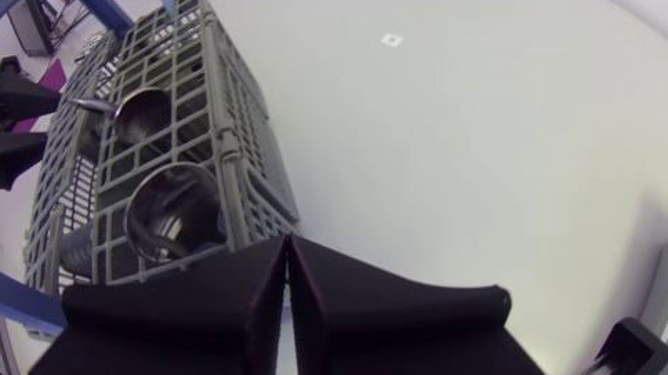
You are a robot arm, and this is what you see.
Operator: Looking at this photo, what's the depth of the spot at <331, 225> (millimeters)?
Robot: 217 millimeters
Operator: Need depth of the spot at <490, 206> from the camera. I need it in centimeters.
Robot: 20 centimeters
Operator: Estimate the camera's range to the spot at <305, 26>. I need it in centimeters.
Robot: 31 centimeters
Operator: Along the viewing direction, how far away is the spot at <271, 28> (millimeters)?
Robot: 326 millimeters
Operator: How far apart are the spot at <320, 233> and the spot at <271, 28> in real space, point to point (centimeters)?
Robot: 25 centimeters
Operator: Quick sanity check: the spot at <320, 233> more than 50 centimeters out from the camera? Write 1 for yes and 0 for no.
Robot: 0
